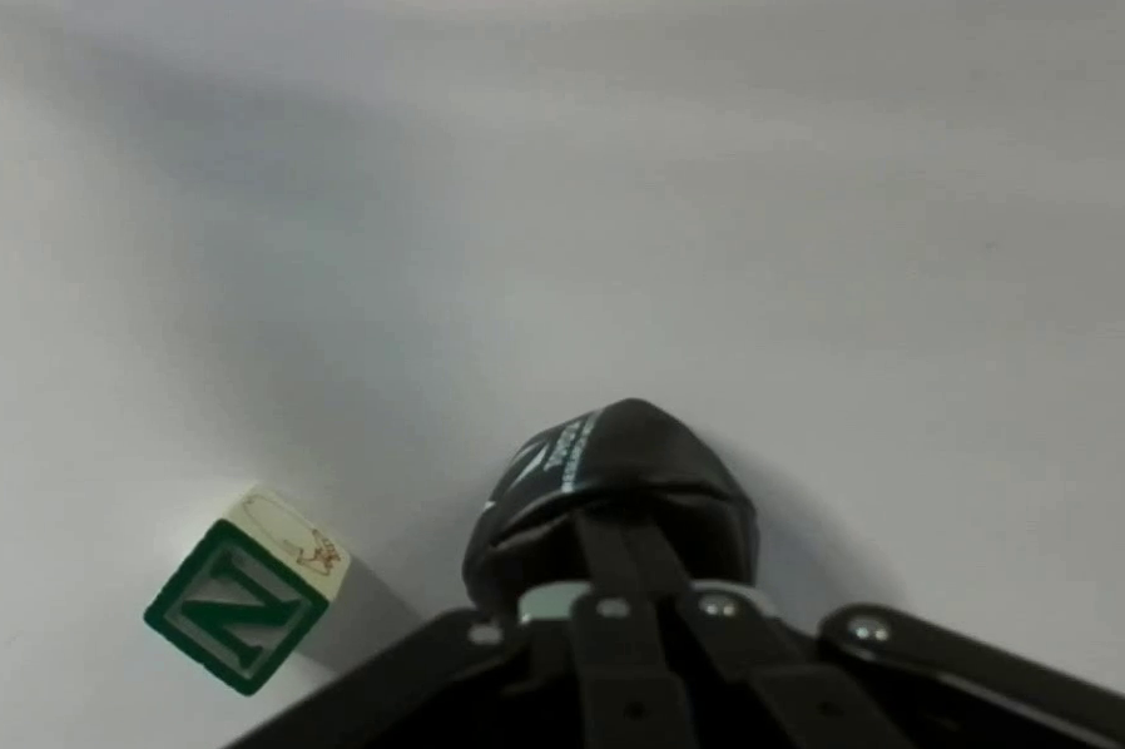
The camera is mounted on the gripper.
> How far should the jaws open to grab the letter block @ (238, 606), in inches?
1.1
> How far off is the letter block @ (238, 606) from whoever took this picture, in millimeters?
189
